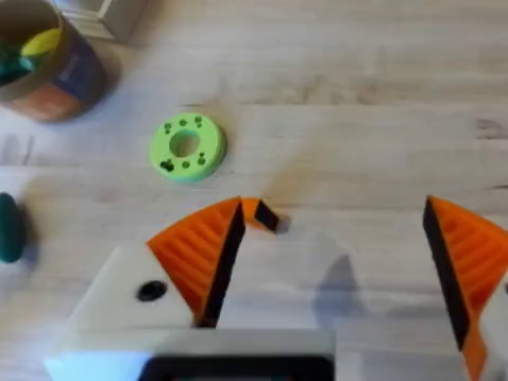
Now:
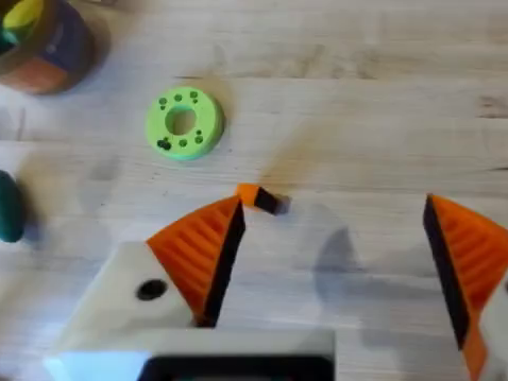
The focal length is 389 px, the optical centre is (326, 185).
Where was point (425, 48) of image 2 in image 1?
[421, 75]
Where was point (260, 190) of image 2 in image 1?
[261, 203]
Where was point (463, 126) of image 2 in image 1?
[461, 147]
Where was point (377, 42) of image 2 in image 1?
[375, 71]
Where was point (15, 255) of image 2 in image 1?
[13, 277]
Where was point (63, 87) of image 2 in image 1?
[72, 115]
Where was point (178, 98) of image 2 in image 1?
[182, 123]
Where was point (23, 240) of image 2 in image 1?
[22, 260]
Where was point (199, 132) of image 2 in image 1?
[202, 154]
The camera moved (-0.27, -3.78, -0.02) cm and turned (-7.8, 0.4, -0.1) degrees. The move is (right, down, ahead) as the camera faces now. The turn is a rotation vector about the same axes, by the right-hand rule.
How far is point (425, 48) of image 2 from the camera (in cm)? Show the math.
Same point in image 1: (421, 75)
Lens distortion: small
With the camera's turn undone = (421, 75) rotated by (7.8, -0.4, 0.1) degrees = (423, 16)
Parallax in y = 16 - 48 = -32 px
Pixels from centre = 16 - 185 = -169 px
Depth = (focal length × move down - pixels from centre × move ahead) / parallax = (389 × (-3.78) - (-169) × (-0.02)) / (-32) = (-1470.42 - 3.38) / (-32) = -1473.8 / (-32) = 46.1 cm
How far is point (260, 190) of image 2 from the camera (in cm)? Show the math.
Same point in image 1: (261, 203)
Lens distortion: small
With the camera's turn undone = (261, 203) rotated by (7.8, -0.4, 0.1) degrees = (258, 150)
Parallax in y = 150 - 190 = -40 px
Pixels from centre = 150 - 185 = -35 px
Depth = (focal length × move down - pixels from centre × move ahead) / parallax = (389 × (-3.78) - (-35) × (-0.02)) / (-40) = (-1470.42 - 0.7) / (-40) = -1471.12 / (-40) = 36.8 cm
